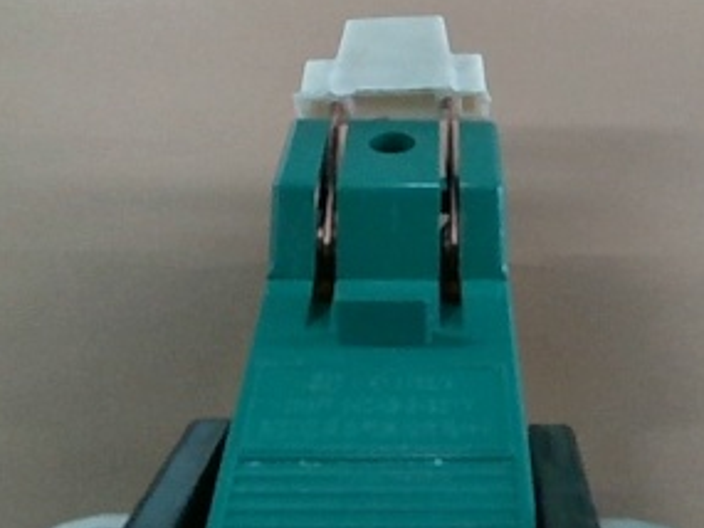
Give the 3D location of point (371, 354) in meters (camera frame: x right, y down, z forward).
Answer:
(0.003, 0.014, 0.155)

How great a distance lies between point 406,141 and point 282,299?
39 mm

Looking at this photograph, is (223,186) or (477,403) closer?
(477,403)

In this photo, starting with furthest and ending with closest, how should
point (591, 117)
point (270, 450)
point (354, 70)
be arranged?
1. point (591, 117)
2. point (354, 70)
3. point (270, 450)

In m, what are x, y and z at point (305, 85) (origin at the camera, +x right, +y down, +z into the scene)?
(-0.009, -0.036, 0.193)

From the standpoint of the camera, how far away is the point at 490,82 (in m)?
0.320

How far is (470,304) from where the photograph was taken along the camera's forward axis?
164mm

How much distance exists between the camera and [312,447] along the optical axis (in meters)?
0.140

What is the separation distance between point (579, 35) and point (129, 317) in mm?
216

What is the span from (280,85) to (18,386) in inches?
6.01

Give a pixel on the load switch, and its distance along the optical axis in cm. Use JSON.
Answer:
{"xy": [379, 398], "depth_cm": 14.7}

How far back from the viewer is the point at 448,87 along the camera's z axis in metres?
0.187

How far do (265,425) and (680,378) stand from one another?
9.3 centimetres

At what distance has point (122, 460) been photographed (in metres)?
0.183

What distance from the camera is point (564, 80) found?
1.052ft

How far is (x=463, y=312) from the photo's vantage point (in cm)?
16.2

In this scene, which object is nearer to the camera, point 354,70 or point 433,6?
point 354,70

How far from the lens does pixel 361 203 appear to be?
16.6cm
